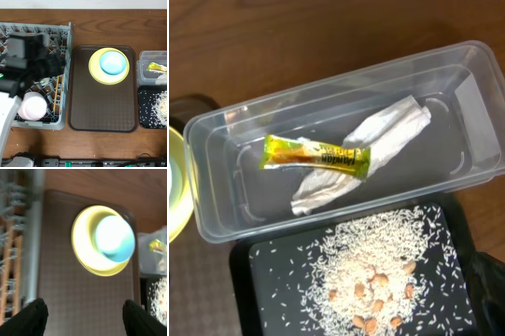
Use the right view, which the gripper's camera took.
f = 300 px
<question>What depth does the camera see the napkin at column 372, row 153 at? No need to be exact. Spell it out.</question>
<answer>Three hundred sixty-three millimetres.</answer>
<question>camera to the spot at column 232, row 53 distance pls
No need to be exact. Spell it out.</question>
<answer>Four hundred twenty-seven millimetres.</answer>
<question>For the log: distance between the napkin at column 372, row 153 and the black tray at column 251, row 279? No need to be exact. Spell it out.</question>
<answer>Two hundred seventeen millimetres.</answer>
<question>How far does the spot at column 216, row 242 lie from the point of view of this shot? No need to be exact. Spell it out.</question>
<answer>Two hundred eighty-two millimetres.</answer>
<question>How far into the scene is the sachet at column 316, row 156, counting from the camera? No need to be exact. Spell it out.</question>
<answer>Three hundred sixty-five millimetres.</answer>
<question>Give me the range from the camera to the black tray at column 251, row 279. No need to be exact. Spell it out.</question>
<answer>Three hundred seventy-two millimetres.</answer>
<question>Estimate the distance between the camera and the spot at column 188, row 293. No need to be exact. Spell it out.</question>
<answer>Three hundred seventy-five millimetres.</answer>
